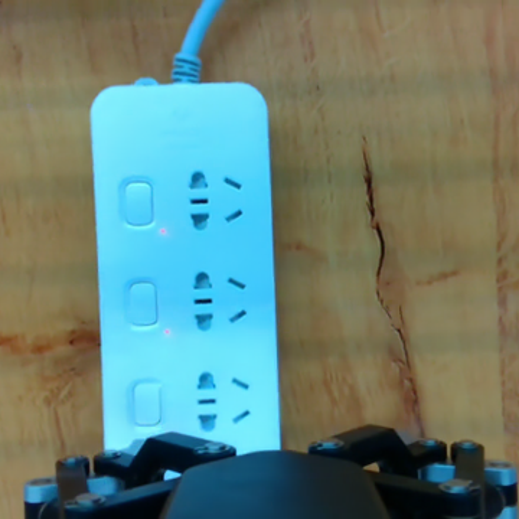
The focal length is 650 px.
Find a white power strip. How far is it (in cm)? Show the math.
Position in the image: (179, 134)
Edges: (99, 272), (272, 265)
Size in the image = √((272 − 99)² + (272 − 265)²) = 173 px
True size ≈ 7.2 cm
Distance from the camera = focal length × true size ÷ size in the image = 650 × 7.2 ÷ 173 = 27.1 cm
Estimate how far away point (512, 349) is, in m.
0.306
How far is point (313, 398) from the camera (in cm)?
30.5
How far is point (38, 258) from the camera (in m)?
0.301
